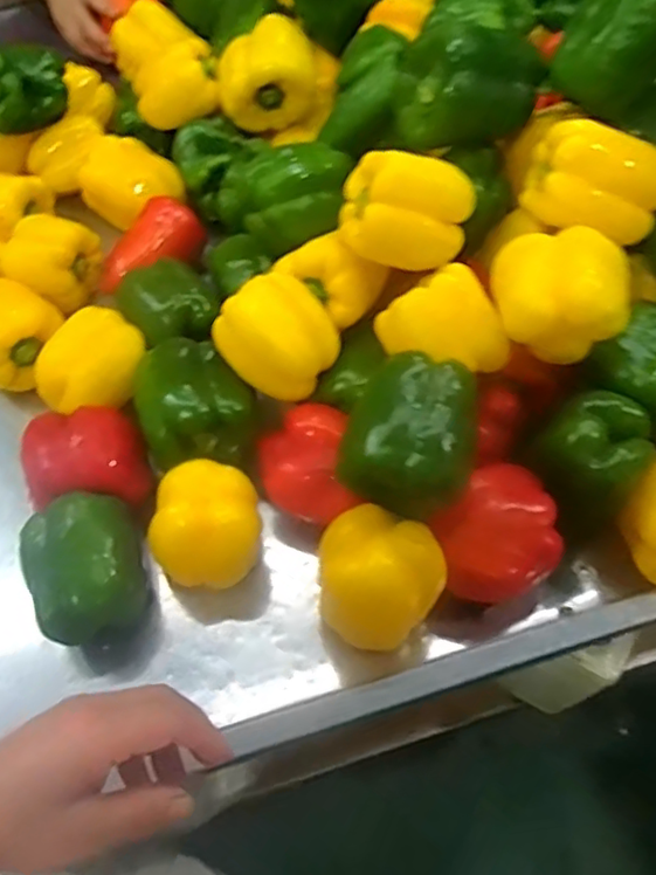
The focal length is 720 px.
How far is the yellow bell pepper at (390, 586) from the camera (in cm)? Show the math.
Opposite edges: (372, 504), (372, 652)
Actual size ≈ 10.7 cm
Size in pixels = 652 − 504 = 148 px
Distance from the camera = focal length × actual size / size in pixels = 720 × 10.7 / 148 = 52.1 cm
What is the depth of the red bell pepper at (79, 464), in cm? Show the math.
Opposite edges: (20, 459), (147, 460)
Actual size ≈ 10.8 cm
Size in pixels = √((147 − 20)² + (460 − 459)²) = 127 px
Distance from the camera = focal length × actual size / size in pixels = 720 × 10.8 / 127 = 61.2 cm
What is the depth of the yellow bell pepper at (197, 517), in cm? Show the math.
Opposite edges: (203, 459), (204, 589)
Actual size ≈ 10.3 cm
Size in pixels = √((204 − 203)² + (589 − 459)²) = 130 px
Distance from the camera = focal length × actual size / size in pixels = 720 × 10.3 / 130 = 57.0 cm
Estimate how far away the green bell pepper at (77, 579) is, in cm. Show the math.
Opposite edges: (85, 491), (85, 647)
Actual size ≈ 12.3 cm
Size in pixels = 647 − 491 = 156 px
Distance from the camera = focal length × actual size / size in pixels = 720 × 12.3 / 156 = 56.8 cm
